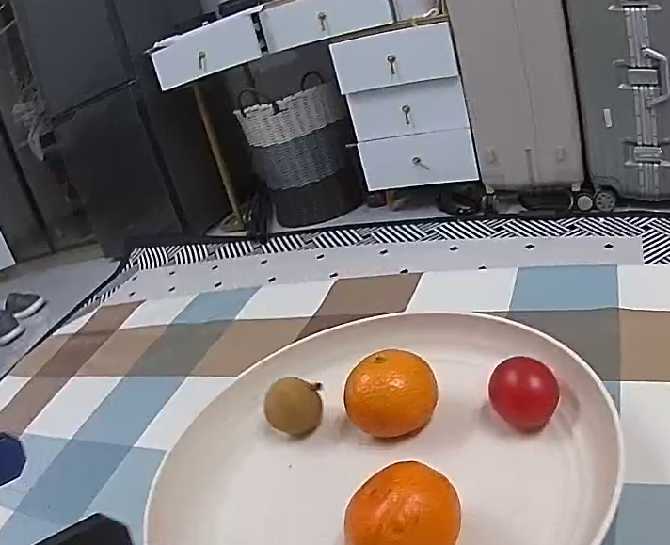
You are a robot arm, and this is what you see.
Question: Which lies at the greater depth: the surface at column 180, row 349 or the surface at column 54, row 253?
Answer: Between the surface at column 180, row 349 and the surface at column 54, row 253, the greater distance from the camera belongs to the surface at column 54, row 253.

Question: The surface at column 52, row 349 — depth?
Answer: The surface at column 52, row 349 is at a depth of 0.49 metres.

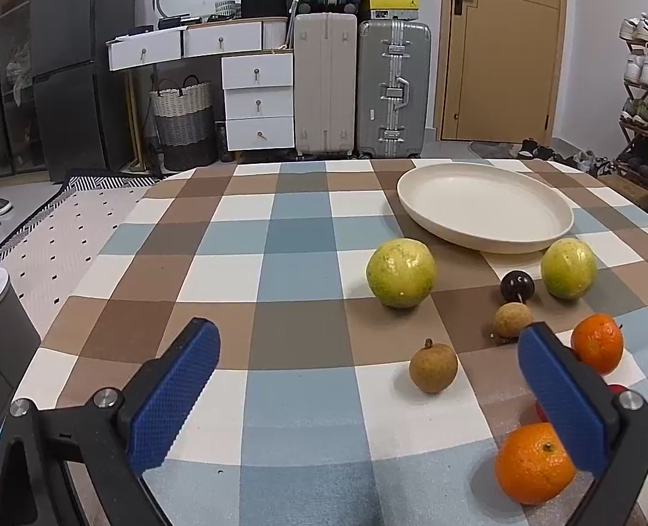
Question: Which lies at the greater depth: the surface at column 228, row 38 or the surface at column 538, row 371?
Answer: Between the surface at column 228, row 38 and the surface at column 538, row 371, the greater distance from the camera belongs to the surface at column 228, row 38.

Question: The surface at column 221, row 206 — depth?
Answer: The surface at column 221, row 206 is at a depth of 0.40 metres.

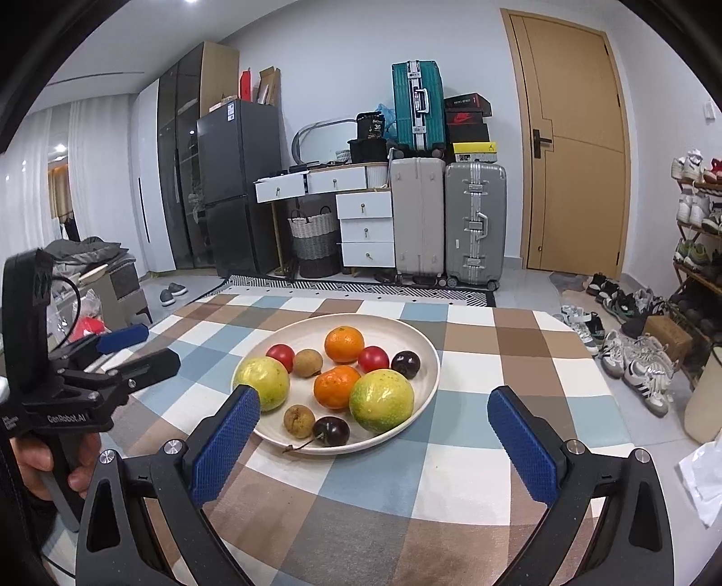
Question: Which lies at the greater depth: the surface at column 359, row 290 or the surface at column 367, row 415?
Answer: Between the surface at column 359, row 290 and the surface at column 367, row 415, the greater distance from the camera belongs to the surface at column 359, row 290.

Question: The surface at column 461, row 532 — depth?
Answer: The surface at column 461, row 532 is at a depth of 0.13 metres.

